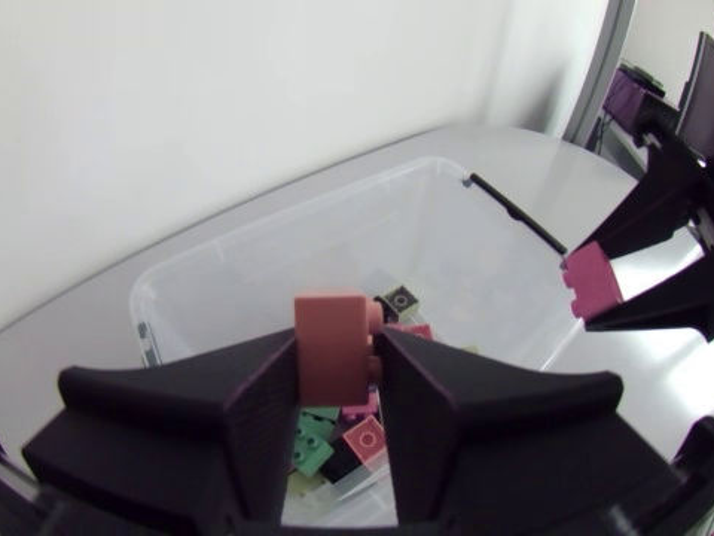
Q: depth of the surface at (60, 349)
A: About 30.5 centimeters.
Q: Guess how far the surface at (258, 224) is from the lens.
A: About 21.7 centimeters.
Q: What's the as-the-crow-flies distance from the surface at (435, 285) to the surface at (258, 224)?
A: About 21.9 centimeters.
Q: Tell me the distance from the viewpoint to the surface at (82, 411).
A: About 3.7 centimeters.
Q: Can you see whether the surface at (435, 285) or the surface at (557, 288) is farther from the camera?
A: The surface at (435, 285).
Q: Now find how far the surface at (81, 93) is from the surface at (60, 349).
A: About 32.0 centimeters.
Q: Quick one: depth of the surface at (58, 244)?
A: About 32.0 centimeters.
